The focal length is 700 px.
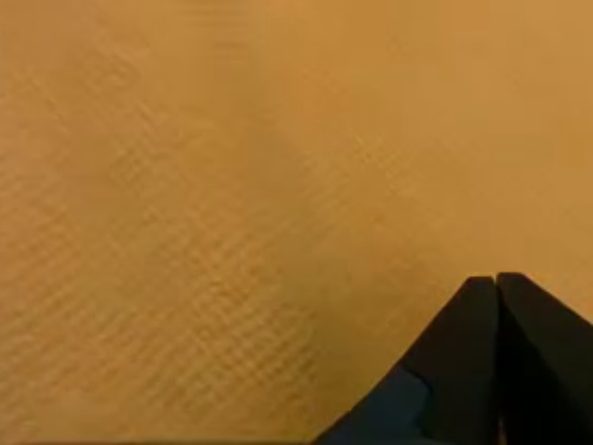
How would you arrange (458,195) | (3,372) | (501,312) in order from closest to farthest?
(501,312) < (3,372) < (458,195)

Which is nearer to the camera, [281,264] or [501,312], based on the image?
[501,312]

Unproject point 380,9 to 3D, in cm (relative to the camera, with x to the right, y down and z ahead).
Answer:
(1.9, -4.8, 15.6)

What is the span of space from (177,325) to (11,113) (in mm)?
48

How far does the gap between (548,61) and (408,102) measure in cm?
3.9

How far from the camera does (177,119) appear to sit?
0.14 meters

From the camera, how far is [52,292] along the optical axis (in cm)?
12.2

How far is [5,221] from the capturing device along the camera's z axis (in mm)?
125

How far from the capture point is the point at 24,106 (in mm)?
133

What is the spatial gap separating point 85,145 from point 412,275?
0.06 metres

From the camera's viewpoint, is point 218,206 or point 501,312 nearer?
point 501,312

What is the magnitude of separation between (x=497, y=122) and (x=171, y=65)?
6.8 cm

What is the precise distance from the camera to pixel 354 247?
13.0 cm

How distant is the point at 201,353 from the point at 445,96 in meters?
0.07

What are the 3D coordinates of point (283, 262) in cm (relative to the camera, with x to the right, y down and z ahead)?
(-0.2, 0.7, 12.8)

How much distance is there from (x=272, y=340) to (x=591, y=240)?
0.07 meters

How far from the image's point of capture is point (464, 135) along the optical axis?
0.14 metres

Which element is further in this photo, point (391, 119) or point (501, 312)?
point (391, 119)

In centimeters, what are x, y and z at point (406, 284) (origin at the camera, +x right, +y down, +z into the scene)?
(2.0, 1.1, 12.8)

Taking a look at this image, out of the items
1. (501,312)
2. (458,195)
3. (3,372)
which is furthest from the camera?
(458,195)

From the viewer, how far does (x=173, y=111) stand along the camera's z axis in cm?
13.6

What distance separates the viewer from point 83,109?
13.4 centimetres

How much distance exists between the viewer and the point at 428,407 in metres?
0.06
